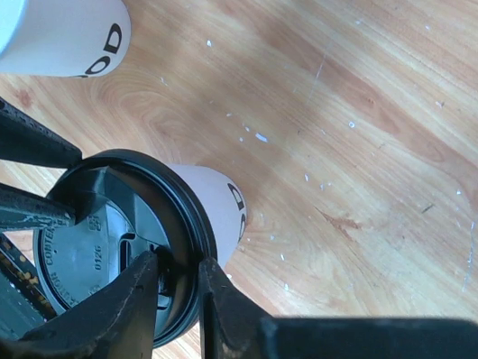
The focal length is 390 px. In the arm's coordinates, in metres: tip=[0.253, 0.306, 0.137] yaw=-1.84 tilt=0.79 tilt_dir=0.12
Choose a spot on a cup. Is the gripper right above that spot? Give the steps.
Cup: at (57, 38)
Going straight down, the gripper lands at: (179, 259)
Error right in the image ≈ -0.085 m
Error up in the image ≈ 0.102 m
Image right, in the arm's axes = (cos(yaw), sin(yaw)) = (cos(-1.84), sin(-1.84)) = (-0.266, -0.964)
Image up, in the arm's axes = (-sin(yaw), cos(yaw)) = (0.964, -0.266)
Move = error right * image right + error up * image up = -0.085 * (-0.266, -0.964) + 0.102 * (0.964, -0.266) = (0.121, 0.055) m
Goal = tip + move = (0.253, 0.306) + (0.121, 0.055) = (0.374, 0.361) m
Length of the move = sqrt(0.121^2 + 0.055^2) = 0.133 m
Lined up (within 0.02 m)? 0.133 >= 0.02, so no
